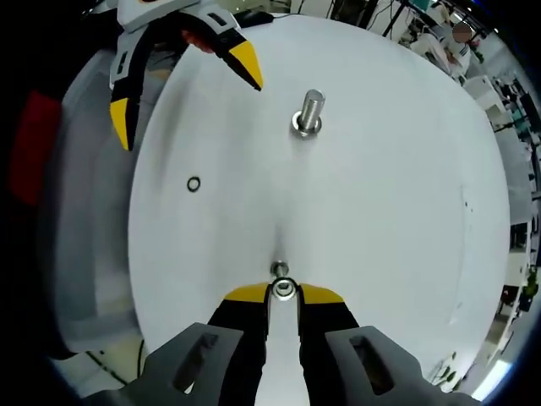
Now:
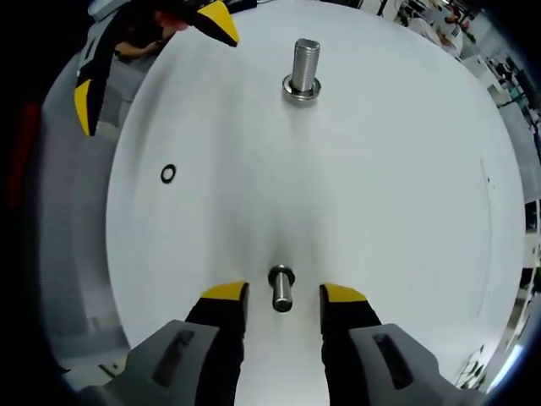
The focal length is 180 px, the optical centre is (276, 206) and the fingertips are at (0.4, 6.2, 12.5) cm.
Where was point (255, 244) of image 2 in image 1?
[261, 250]
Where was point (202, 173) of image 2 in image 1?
[223, 188]
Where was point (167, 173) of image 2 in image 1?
[192, 183]
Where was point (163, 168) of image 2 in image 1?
[189, 179]
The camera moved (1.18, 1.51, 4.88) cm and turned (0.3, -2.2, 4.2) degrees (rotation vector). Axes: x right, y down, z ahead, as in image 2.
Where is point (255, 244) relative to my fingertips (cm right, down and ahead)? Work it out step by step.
Match in image 1: (261, 250)
Lens distortion: small
Without the rotation = (261, 250) rotated by (-0.3, 2.2, -4.2) degrees = (271, 252)
Shift in x = 271 − 255 = 16 px
Pixels from centre = 271 − 276 = -5 px
Depth = (focal length × move right − pixels from centre × move ahead) / shift = (180 × 1.18 − (-5) × 4.88) / 16 = (212.4 − (-24.4)) / 16 = 236.8 / 16 = 14.8 cm
Right of the camera = (x − centre x) × depth / focal length = (255 − 276) × 14.8 / 180 = -1.7 cm
Down from the camera = (y − centre y) × depth / focal length = (244 − 206) × 14.8 / 180 = 3.1 cm
Offset = (right, down, depth) − fingertips = (-1.7, 3.1, 14.8) − (0.4, 6.2, 12.5) = (-2.1, -3.1, 2.3) cm
If I closed now, would that point be between the fingertips? no
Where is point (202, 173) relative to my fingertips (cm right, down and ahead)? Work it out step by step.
Match in image 1: (223, 188)
Lens distortion: too large to triangulate
Depth by eye ≈ 14.8 cm
Right of the camera ≈ -6.6 cm
Down from the camera ≈ -2.9 cm
Offset = (right, down, depth) − fingertips = (-6.6, -2.9, 14.8) − (0.4, 6.2, 12.5) = (-7.0, -9.1, 2.3) cm
If I closed now, would that point be between the fingertips? no
